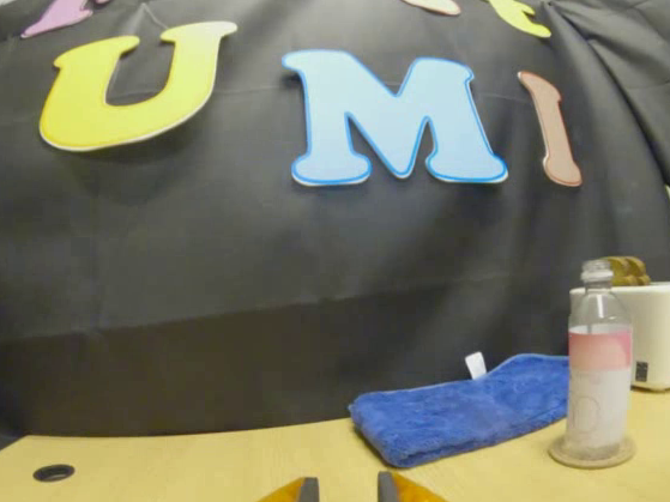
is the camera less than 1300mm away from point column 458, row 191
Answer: yes
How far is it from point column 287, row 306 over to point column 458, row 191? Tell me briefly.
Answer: They're about 365mm apart.
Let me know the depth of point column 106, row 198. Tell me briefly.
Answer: Its depth is about 506mm.
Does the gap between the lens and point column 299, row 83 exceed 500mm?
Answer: yes
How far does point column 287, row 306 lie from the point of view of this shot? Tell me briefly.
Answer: Around 539mm.
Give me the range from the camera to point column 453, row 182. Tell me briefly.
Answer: Its depth is about 636mm.
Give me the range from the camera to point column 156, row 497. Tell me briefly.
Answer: Roughly 277mm.
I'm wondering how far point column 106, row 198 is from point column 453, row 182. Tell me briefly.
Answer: That's roughly 564mm.
